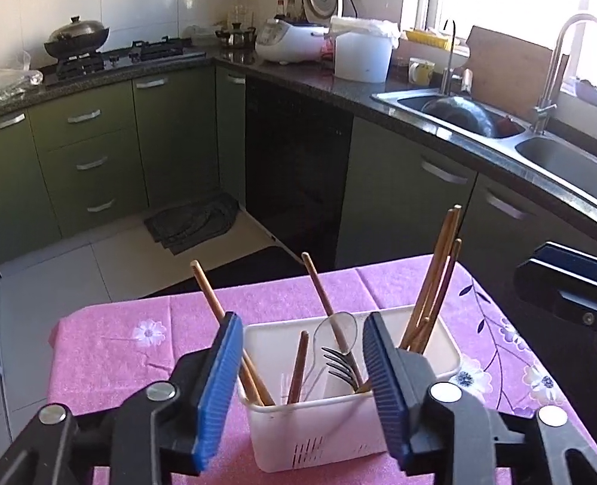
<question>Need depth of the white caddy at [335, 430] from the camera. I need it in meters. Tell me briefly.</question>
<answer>Close to 0.233 m.</answer>
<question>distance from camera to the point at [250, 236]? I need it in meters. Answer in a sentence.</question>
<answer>It's 1.753 m away.</answer>
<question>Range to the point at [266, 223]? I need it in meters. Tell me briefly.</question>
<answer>Close to 1.662 m.</answer>
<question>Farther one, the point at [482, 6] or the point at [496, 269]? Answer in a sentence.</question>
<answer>The point at [482, 6] lies farther out.</answer>
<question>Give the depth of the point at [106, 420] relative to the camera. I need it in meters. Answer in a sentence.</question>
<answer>Its depth is about 0.073 m.</answer>
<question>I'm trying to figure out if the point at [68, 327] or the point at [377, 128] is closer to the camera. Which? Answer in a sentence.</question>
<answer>The point at [68, 327] is the nearer one.</answer>
